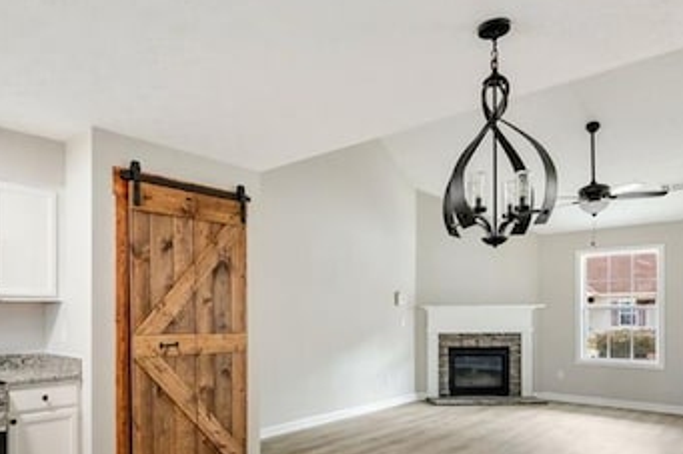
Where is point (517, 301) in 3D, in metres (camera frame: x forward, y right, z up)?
(8.41, 2.63, -1.19)

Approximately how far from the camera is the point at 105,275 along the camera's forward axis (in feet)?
10.9

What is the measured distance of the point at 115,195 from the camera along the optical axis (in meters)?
3.44

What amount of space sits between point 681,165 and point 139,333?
6001 millimetres

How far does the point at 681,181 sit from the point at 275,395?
17.2ft

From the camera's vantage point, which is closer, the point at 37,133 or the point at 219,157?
the point at 37,133

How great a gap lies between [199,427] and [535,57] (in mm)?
3139

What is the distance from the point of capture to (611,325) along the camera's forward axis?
8.04 meters

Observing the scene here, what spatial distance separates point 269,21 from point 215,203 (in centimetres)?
195

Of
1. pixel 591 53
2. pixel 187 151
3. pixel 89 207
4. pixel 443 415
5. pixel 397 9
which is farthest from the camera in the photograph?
pixel 443 415

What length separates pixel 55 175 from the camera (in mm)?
3566

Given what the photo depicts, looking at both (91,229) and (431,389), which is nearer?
(91,229)

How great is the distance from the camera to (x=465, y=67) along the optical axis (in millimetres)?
2912

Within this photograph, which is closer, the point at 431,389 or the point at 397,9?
the point at 397,9

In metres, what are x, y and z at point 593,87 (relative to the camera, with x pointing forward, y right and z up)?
(5.25, 2.18, 1.18)

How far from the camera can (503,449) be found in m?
5.12

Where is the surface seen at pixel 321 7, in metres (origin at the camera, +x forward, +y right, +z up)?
(2.30, -0.10, 0.87)

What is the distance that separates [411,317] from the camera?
7827mm

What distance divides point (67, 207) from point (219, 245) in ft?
3.67

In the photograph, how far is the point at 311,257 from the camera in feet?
19.8

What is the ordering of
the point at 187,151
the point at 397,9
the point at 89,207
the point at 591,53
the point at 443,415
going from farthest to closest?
the point at 443,415, the point at 187,151, the point at 89,207, the point at 591,53, the point at 397,9

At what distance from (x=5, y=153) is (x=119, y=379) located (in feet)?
5.41

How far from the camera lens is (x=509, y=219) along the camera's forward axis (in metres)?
2.73
